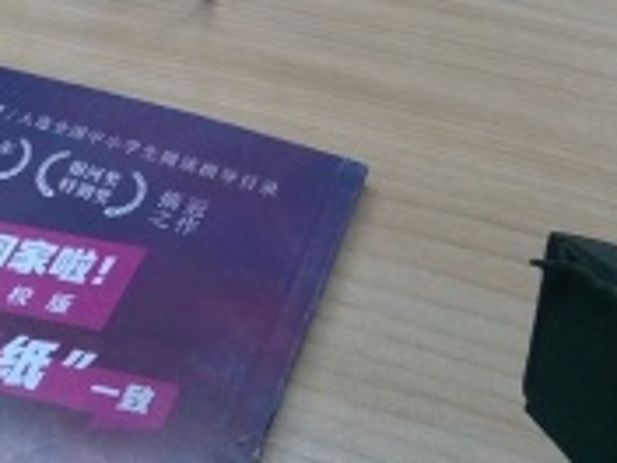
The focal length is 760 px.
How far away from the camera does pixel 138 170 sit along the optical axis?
18.5cm

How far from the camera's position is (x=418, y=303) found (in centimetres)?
17.5

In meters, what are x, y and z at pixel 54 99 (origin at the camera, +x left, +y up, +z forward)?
(0.068, 0.035, 0.197)

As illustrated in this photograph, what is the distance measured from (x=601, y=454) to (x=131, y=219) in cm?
12.2

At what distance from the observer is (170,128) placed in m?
0.193

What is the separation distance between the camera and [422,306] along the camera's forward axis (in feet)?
0.571

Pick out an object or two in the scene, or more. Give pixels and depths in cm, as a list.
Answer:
- cover (15,278): 16.6 cm

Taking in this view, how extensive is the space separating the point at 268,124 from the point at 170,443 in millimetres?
95

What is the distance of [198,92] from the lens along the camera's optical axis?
214 millimetres

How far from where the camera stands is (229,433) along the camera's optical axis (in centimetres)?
14.7

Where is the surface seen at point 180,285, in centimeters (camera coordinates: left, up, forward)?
(2.8, -1.2, 16.6)

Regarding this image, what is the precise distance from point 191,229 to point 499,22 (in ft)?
0.383

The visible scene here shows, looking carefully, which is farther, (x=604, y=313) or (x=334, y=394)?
(x=334, y=394)

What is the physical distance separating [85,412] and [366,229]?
7.8cm

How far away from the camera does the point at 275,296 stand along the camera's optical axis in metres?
0.166

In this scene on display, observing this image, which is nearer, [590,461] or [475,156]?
[590,461]

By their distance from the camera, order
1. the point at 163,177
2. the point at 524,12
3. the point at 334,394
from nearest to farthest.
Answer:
the point at 334,394 < the point at 163,177 < the point at 524,12

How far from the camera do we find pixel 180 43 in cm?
22.7
